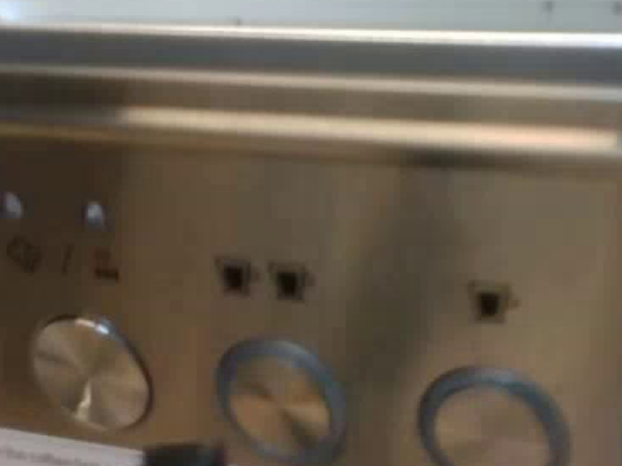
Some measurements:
Tell me how far into the scene the point at (x=129, y=143) sits, measured from the camera. Use a full sentence. As far as I can tell, the point at (x=129, y=143) is 13.1 cm from the camera.
What is the Euclidean distance between the round buttons at (x=282, y=399) and the dial knob at (x=90, y=370)? Use a full sentence. From the round buttons at (x=282, y=399) to the dial knob at (x=90, y=370) it is 3.0 cm.
the depth at the round buttons at (x=282, y=399)? Use a full sentence. The range from the camera to the round buttons at (x=282, y=399) is 14.0 cm.
Need depth of the dial knob at (x=90, y=370) from the camera. Use a full sentence. In camera coordinates, the dial knob at (x=90, y=370) has a depth of 15.2 cm.
